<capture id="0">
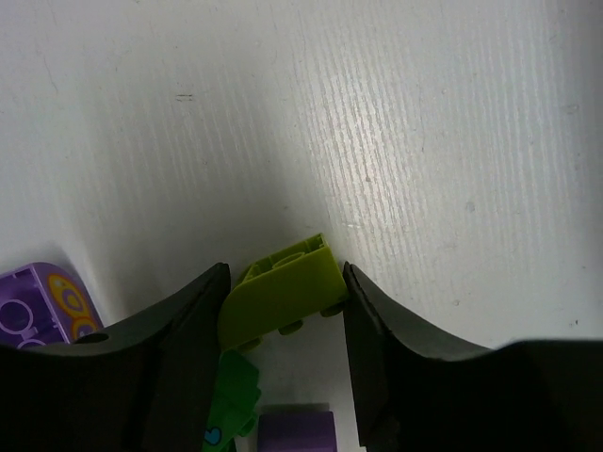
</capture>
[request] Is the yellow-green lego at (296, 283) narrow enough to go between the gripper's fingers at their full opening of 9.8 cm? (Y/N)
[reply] Y
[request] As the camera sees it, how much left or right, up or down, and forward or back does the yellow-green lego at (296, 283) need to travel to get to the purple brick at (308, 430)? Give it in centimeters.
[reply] 0.4 cm to the right, 6.4 cm down and 3.0 cm forward
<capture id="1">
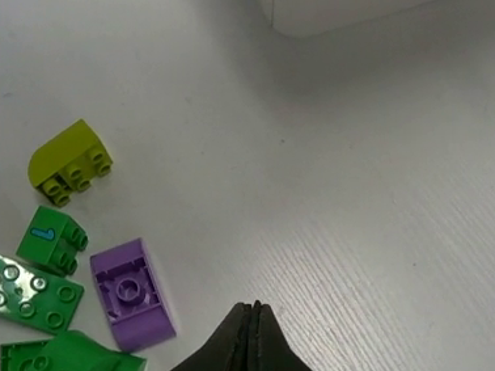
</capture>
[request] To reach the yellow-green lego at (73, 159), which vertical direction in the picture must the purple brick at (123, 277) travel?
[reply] up
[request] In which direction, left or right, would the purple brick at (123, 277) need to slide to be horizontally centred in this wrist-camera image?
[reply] right
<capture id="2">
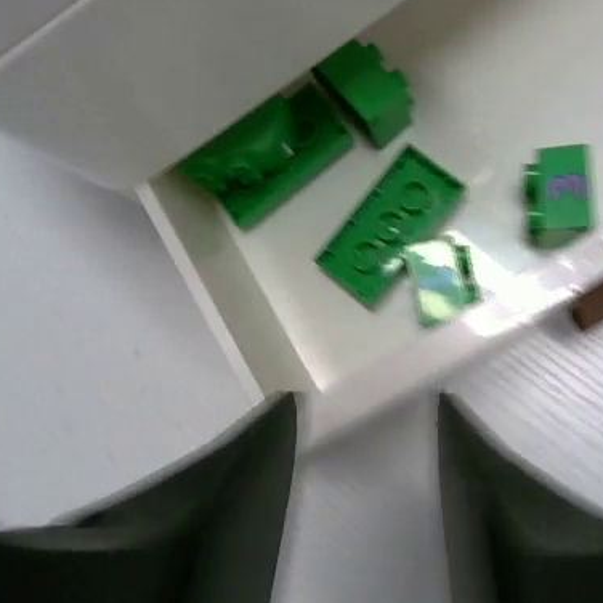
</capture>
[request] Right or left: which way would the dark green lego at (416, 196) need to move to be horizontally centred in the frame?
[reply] left
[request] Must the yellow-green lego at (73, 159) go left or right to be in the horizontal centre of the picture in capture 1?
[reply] right
